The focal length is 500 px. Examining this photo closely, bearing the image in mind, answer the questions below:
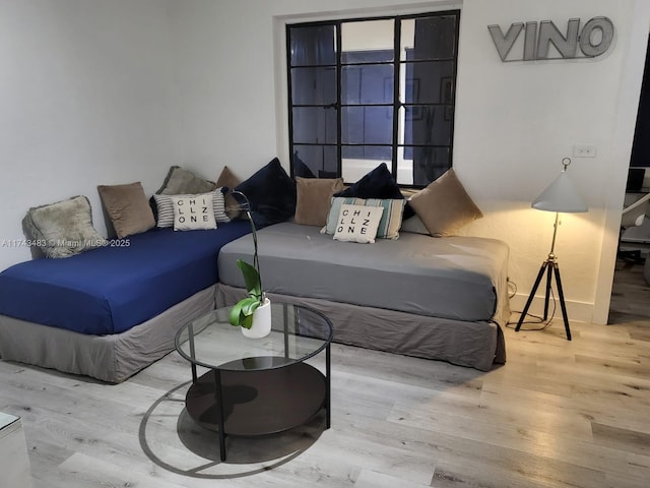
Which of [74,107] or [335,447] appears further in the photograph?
[74,107]

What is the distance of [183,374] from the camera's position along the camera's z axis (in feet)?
9.54

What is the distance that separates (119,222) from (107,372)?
4.63ft

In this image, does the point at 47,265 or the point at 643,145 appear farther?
the point at 643,145

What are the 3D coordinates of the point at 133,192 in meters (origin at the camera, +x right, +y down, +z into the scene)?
(-1.52, -0.41, 3.96)

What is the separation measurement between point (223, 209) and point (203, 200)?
0.65ft

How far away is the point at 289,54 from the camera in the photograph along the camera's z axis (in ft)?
13.9

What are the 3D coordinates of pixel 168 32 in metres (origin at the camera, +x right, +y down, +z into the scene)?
(-1.39, -1.88, 4.42)

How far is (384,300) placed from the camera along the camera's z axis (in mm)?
3082

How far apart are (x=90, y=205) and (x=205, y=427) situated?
2.21 meters

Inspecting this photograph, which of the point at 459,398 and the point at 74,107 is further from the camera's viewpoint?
the point at 74,107

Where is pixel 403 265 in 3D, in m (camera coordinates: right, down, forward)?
(0.48, 0.13, 3.05)

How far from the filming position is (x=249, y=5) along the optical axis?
412 cm

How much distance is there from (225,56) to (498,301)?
120 inches

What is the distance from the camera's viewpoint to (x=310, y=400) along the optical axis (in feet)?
7.85

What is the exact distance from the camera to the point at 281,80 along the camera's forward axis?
4.28m

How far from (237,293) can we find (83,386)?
114 centimetres

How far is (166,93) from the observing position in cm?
442

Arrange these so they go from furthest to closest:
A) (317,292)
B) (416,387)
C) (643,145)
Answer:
(643,145) > (317,292) > (416,387)

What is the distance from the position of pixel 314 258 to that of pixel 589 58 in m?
2.21

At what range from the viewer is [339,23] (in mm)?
4000

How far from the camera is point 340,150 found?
4.27 m

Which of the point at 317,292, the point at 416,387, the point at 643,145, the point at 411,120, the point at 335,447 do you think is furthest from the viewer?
the point at 643,145
